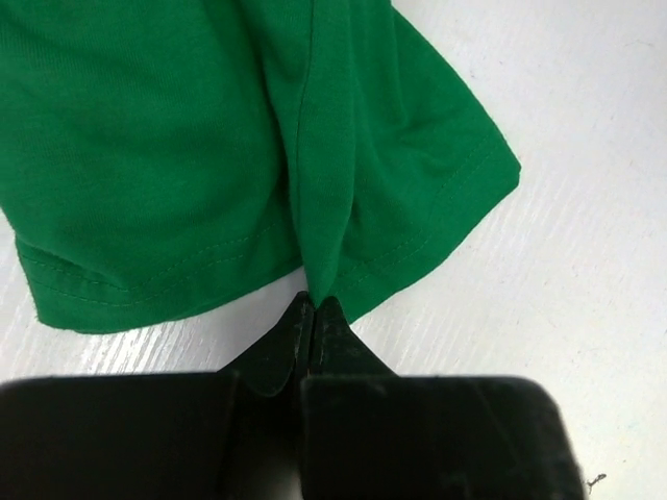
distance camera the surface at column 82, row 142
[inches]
4.0 inches

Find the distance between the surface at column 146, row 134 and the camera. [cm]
10.7 centimetres

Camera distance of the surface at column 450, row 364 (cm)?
17.3 centimetres

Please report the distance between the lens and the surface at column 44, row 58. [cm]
9.3 centimetres

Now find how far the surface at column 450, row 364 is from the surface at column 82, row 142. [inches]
6.0 inches

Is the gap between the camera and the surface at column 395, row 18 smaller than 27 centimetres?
yes

